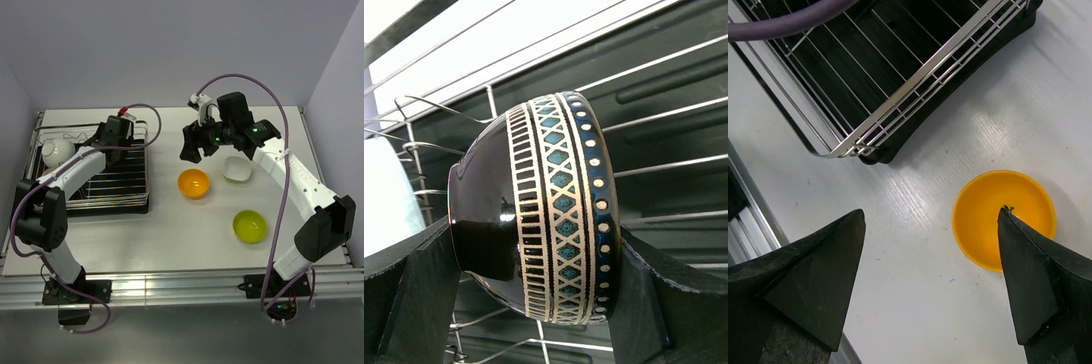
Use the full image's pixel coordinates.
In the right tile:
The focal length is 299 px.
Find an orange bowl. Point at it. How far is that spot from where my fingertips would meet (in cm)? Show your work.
Where the fingertips would meet: at (929, 217), depth ≈ 14.9 cm
Orange bowl: at (983, 227), depth ≈ 36.3 cm
Forward = object depth − fingertip depth = 36.3 − 14.9 = 21.4 cm
Right of the fingertips ≈ 5.8 cm
Down from the fingertips ≈ 3.9 cm
Total distance = √(forward² + right² + down²) = √(21.4² + 5.8² + 3.9²) = 22.5 cm
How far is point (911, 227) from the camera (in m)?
0.412
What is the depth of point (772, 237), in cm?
46.9
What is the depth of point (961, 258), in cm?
39.2
